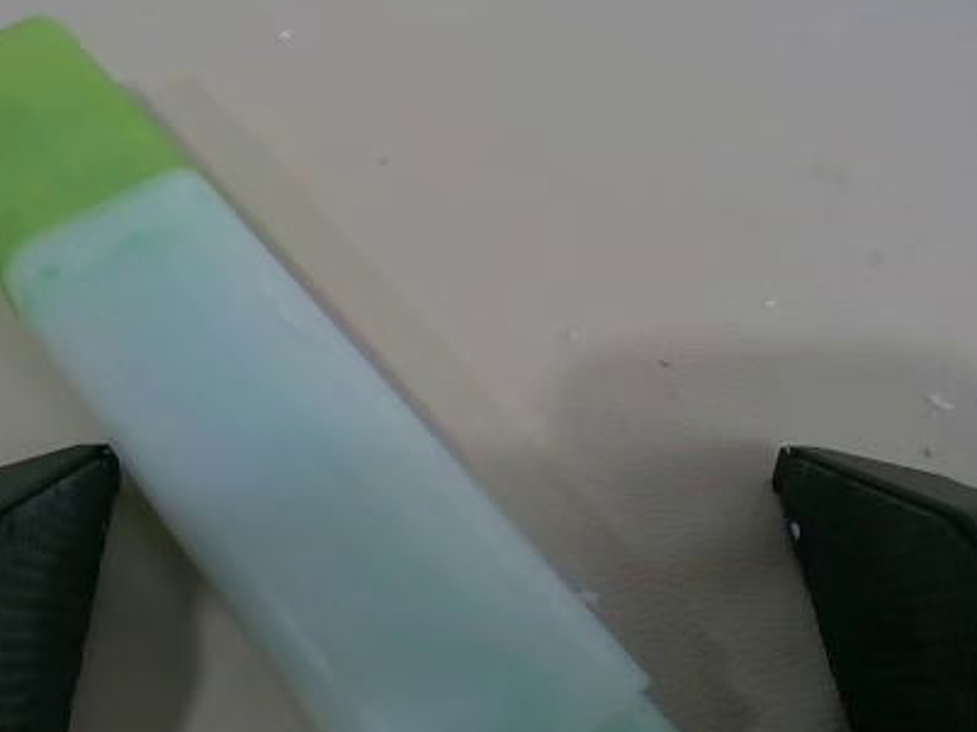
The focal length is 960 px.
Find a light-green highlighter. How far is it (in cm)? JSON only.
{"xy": [317, 521], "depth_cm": 8.8}
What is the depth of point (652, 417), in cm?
10.7
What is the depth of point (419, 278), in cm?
11.6
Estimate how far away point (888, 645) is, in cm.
7.9
